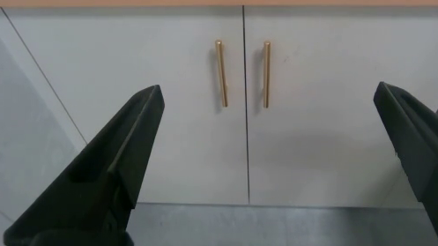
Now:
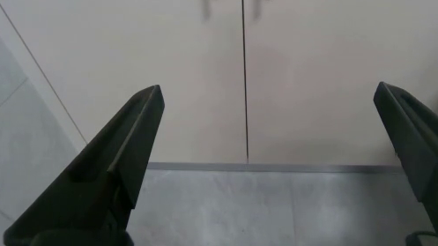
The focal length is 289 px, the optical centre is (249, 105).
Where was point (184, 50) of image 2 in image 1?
[199, 129]
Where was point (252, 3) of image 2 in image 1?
[253, 102]
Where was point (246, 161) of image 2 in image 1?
[247, 202]
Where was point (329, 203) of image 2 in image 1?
[316, 237]
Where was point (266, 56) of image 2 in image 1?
[264, 135]
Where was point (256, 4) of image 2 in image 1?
[256, 104]
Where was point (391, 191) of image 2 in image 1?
[370, 227]
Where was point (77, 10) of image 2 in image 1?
[116, 102]
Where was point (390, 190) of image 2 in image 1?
[369, 226]
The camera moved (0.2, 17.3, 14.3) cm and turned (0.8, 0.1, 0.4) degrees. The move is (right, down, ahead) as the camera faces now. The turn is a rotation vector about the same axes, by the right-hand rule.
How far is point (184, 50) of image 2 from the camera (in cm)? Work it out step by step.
Match in image 1: (199, 129)
Lens distortion: small
Corrected for the turn = (199, 129) rotated by (-0.8, -0.1, -0.4) degrees = (199, 133)
Disparity in y = 133 - 50 = 83 px
Pixels from centre = 133 - 105 = 28 px
Depth = (focal length * move down - pixels from centre * move ahead) / disparity = (289 * 17.3 - 28 * 14.3) / 83 = (4999.7 - 400.4) / 83 = 4599.3 / 83 = 55.4 cm
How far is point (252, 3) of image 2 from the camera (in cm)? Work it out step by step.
Match in image 1: (253, 102)
Lens distortion: small
Corrected for the turn = (253, 102) rotated by (-0.8, -0.1, -0.4) degrees = (252, 106)
Disparity in y = 106 - 3 = 103 px
Pixels from centre = 106 - 105 = 1 px
Depth = (focal length * move down - pixels from centre * move ahead) / disparity = (289 * 17.3 - 1 * 14.3) / 103 = (4999.7 - 14.3) / 103 = 4985.4 / 103 = 48.4 cm
